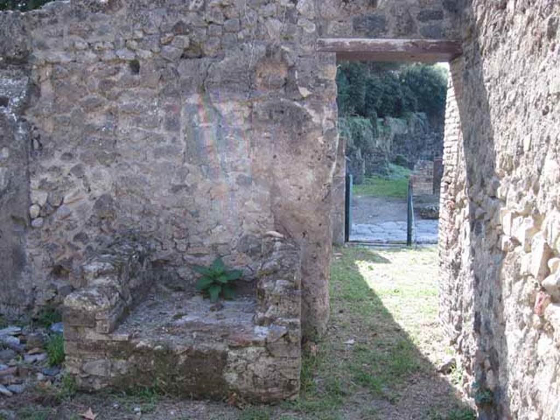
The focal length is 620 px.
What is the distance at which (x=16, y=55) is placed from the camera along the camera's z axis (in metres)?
5.67

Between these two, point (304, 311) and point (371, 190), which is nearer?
point (304, 311)

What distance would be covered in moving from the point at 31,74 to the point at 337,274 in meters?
4.97

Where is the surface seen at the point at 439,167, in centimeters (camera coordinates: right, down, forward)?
(463, -123, 1802)

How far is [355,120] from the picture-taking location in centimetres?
2414

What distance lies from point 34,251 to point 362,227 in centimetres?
908

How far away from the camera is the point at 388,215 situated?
15.7 m

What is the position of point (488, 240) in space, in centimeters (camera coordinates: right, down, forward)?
(146, 21, 436)

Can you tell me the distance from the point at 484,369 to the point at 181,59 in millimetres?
3606

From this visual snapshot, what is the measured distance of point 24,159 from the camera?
18.9ft

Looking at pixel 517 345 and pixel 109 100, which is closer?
pixel 517 345

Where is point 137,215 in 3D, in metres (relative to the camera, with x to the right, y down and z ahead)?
(-1.33, 0.05, 5.77)

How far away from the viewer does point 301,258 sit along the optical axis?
561 cm

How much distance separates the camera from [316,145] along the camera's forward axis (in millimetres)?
5531

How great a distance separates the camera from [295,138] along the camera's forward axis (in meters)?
5.52

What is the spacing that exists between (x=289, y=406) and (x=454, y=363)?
1693 mm

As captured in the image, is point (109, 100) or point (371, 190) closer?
point (109, 100)

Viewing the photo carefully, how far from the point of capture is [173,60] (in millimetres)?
5574

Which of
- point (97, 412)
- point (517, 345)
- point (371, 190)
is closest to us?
point (517, 345)

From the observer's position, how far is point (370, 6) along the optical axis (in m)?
5.40

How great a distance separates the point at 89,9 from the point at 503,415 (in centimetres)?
469

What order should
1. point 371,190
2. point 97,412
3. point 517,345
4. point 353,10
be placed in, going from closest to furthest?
point 517,345, point 97,412, point 353,10, point 371,190

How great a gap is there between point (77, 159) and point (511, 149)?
387 cm
